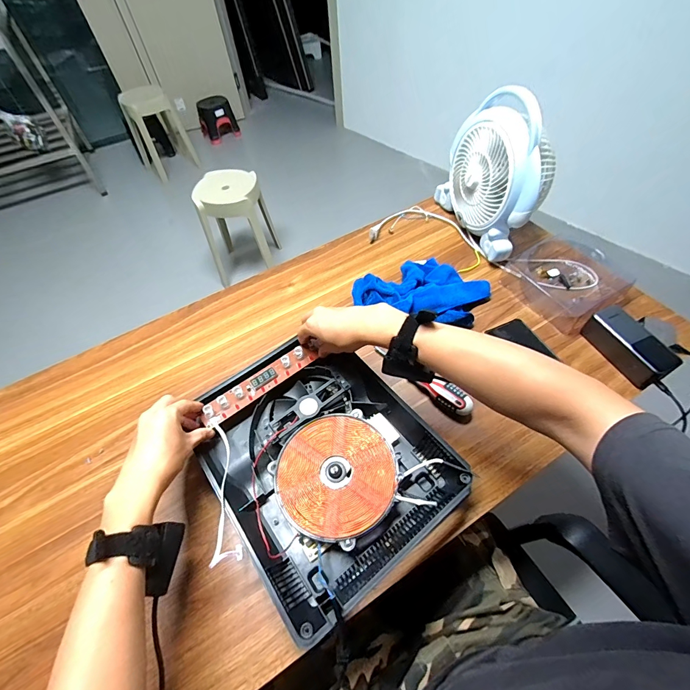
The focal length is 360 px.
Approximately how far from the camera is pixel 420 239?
800 mm

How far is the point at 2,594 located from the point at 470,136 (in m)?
1.039

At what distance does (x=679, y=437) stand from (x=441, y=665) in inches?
17.96

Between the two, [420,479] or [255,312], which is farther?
[255,312]

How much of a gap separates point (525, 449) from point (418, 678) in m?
0.353

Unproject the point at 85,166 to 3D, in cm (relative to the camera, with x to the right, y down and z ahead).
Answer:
(-162.3, -111.6, 225.1)

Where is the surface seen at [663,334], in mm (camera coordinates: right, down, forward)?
(501, -17, 566)

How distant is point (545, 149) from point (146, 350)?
82.0 centimetres

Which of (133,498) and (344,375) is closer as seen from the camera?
(133,498)

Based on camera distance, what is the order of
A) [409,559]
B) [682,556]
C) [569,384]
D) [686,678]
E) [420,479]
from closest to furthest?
[686,678] → [682,556] → [569,384] → [409,559] → [420,479]

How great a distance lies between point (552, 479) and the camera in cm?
69.2

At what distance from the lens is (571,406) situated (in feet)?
1.085

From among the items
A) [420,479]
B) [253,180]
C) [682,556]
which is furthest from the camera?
[253,180]

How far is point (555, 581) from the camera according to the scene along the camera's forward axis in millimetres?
712

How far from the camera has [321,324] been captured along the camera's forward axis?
49.5 cm

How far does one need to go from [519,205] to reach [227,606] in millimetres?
763

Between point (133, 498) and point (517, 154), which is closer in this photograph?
point (133, 498)

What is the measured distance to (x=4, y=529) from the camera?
1.622ft

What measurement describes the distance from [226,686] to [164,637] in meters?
0.090

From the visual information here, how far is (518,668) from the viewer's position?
1.178 ft

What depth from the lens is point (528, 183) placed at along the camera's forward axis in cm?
62.7

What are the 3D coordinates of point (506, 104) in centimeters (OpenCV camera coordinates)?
(29.2, -43.4, 64.8)

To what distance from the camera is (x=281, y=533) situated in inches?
18.10
